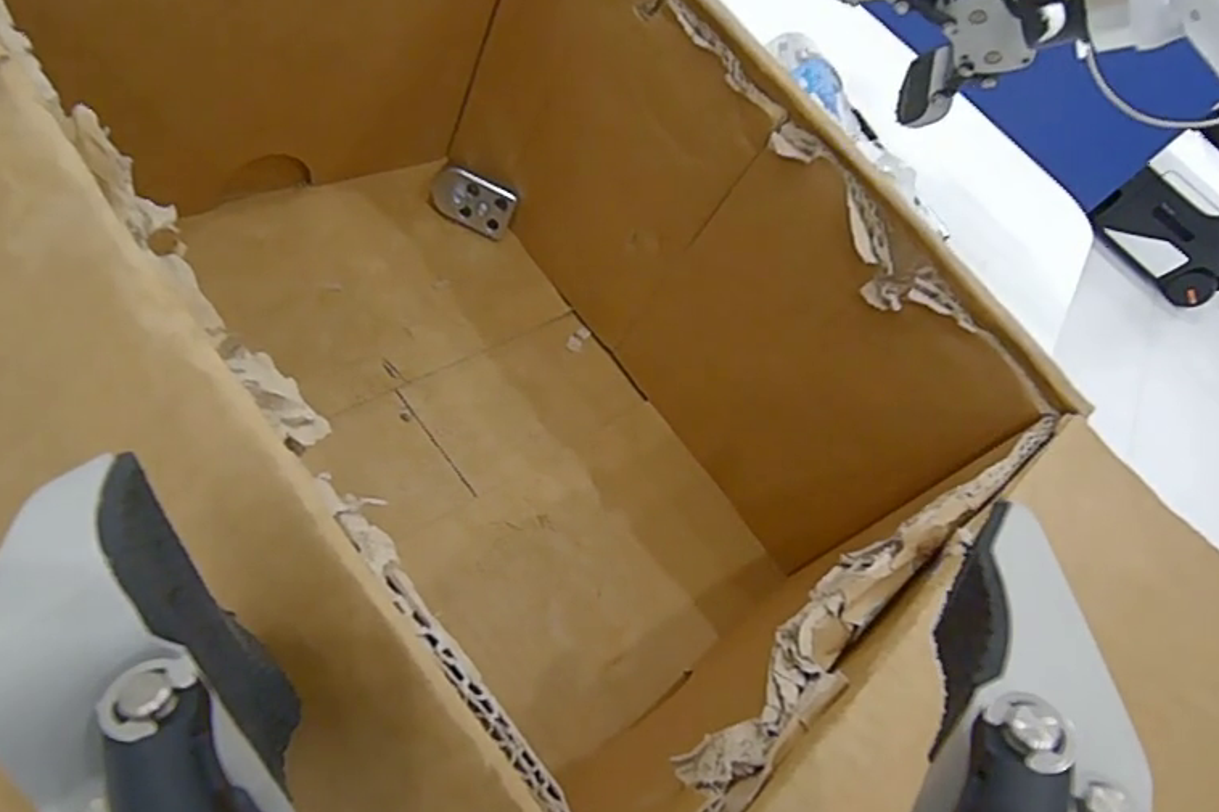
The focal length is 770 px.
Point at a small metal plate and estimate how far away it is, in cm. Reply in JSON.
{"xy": [476, 201], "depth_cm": 40.5}
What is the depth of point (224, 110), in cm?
31.4
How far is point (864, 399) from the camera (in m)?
0.333
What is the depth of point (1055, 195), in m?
0.745
